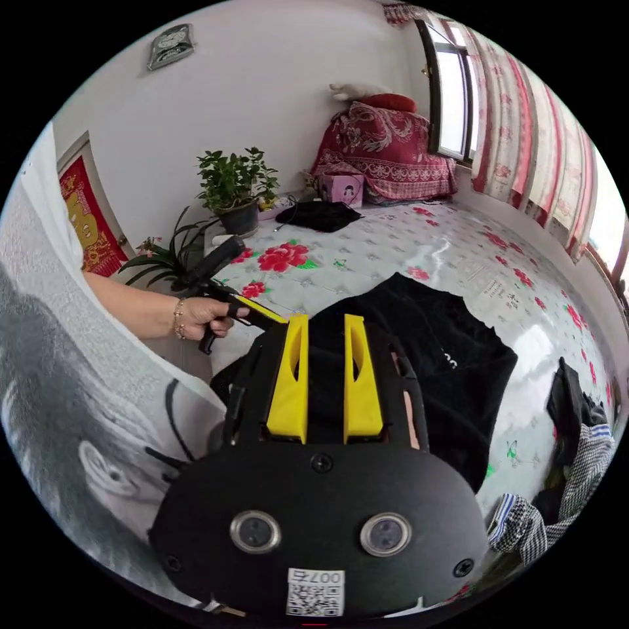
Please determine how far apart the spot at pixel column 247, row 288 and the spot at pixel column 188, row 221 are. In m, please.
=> 1.096m
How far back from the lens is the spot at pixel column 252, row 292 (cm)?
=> 65.2cm
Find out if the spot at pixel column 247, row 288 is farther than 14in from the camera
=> Yep
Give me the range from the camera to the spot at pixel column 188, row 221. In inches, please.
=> 44.0in
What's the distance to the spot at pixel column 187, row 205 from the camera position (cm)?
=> 104.4cm
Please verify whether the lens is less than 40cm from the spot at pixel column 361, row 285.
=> Nope
